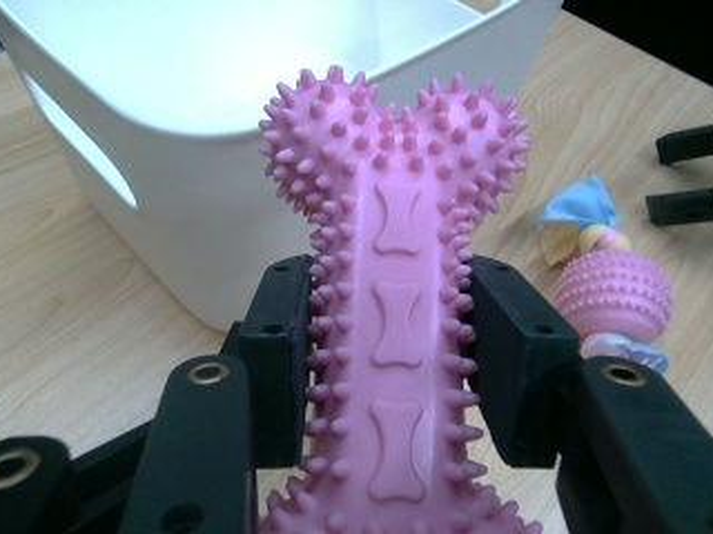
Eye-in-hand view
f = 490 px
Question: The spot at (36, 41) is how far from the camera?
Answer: The camera is 15.4 centimetres from the spot at (36, 41).

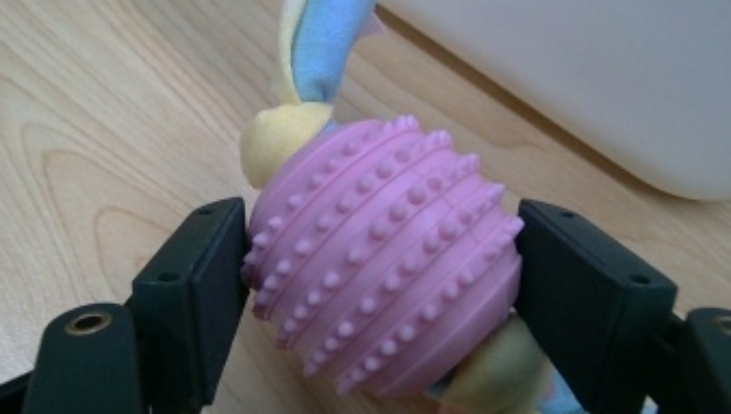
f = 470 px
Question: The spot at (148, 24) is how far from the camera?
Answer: The camera is 18.2 centimetres from the spot at (148, 24).

